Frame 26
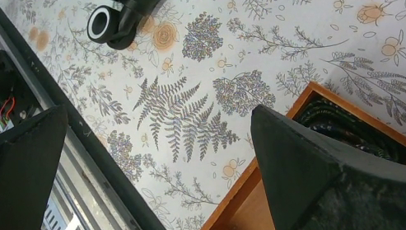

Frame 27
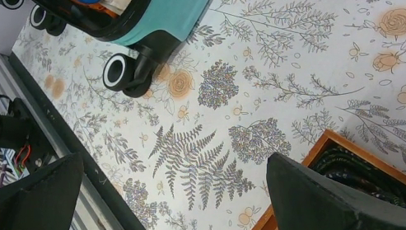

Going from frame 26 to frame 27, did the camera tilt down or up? up
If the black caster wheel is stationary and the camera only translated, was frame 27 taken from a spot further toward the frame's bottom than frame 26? no
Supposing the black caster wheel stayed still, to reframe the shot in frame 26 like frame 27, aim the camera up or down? up
